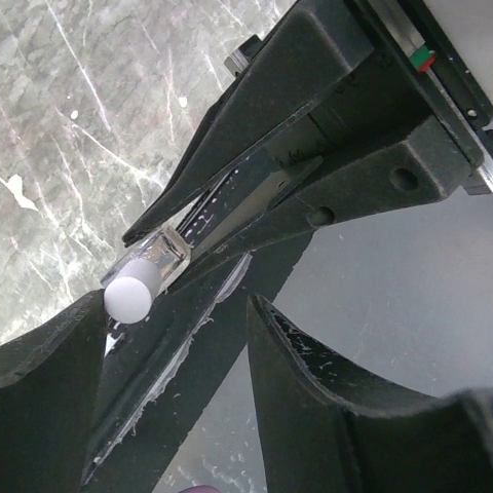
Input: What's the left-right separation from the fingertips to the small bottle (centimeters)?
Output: For the small bottle: 1.0 centimeters to the left.
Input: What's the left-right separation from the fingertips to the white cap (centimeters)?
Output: For the white cap: 1.3 centimeters to the left.
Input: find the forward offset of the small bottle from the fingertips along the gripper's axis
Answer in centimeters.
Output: I'd say 1.8 centimeters.
